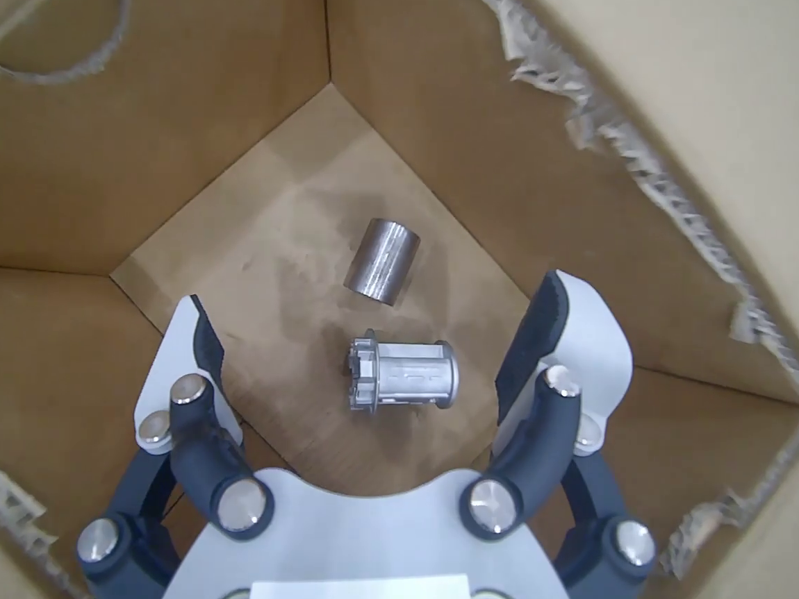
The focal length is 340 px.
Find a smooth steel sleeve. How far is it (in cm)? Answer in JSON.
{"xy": [383, 263], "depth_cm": 21.9}
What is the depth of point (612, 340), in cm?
8.2
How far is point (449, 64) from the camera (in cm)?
14.3
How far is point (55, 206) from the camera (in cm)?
15.3
